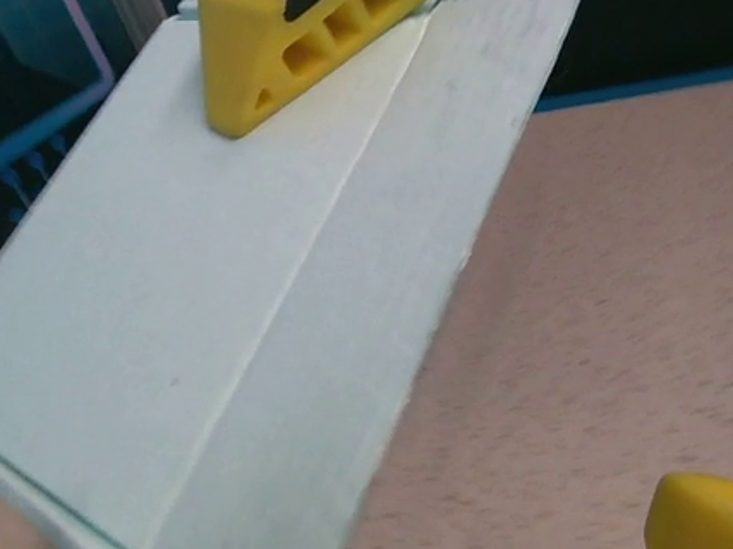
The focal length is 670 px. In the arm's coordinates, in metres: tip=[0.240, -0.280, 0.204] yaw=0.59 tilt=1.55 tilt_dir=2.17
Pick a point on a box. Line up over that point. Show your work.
Box: at (222, 297)
Where the gripper would land: below the picture
Gap right in the picture: about -0.021 m
Gap up in the picture: about 0.060 m
Picture right, in the arm's axes = (cos(yaw), sin(yaw)) = (cos(0.59), sin(0.59)) = (0.831, 0.556)
Picture up, in the arm's axes = (-sin(yaw), cos(yaw)) = (-0.556, 0.831)
Move = gap right * picture right + gap up * picture up = -0.021 * (0.831, 0.556) + 0.060 * (-0.556, 0.831) = (-0.051, 0.038) m
Goal = tip + move = (0.240, -0.280) + (-0.051, 0.038) = (0.189, -0.242) m
Distance to move = sqrt((-0.051)^2 + 0.038^2) = 0.064 m
Lined up to begin with (within 0.02 m)? 0.064 >= 0.02, so no
